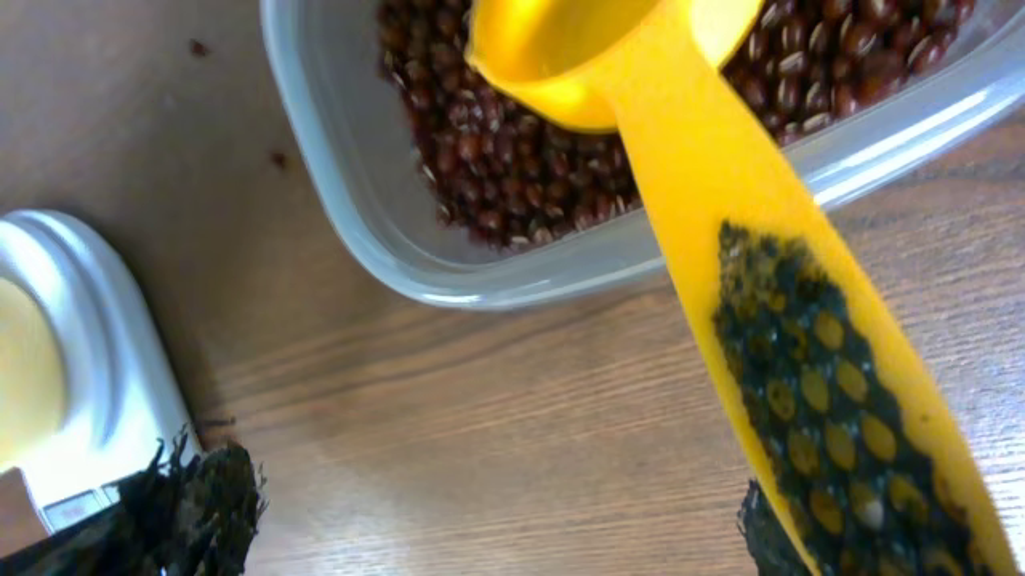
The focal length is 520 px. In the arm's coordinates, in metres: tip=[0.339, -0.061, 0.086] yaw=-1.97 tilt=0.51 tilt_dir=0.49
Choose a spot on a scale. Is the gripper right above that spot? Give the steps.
Scale: pixel (58, 261)
Going straight down, the gripper lands at: (618, 358)
Error right in the image ≈ -0.276 m
Error up in the image ≈ 0.028 m
Image right, in the arm's axes = (cos(yaw), sin(yaw)) = (cos(-1.97), sin(-1.97)) = (-0.389, -0.921)
Image up, in the arm's axes = (-sin(yaw), cos(yaw)) = (0.921, -0.389)
Move = error right × image right + error up × image up = -0.276 × (-0.389, -0.921) + 0.028 × (0.921, -0.389) = (0.133, 0.243) m
Target = tip + move = (0.339, -0.061) + (0.133, 0.243) = (0.472, 0.182) m
Distance to move = √(0.133² + 0.243²) = 0.277 m
Lined up (within 0.02 m)? 0.277 ≥ 0.02, so no
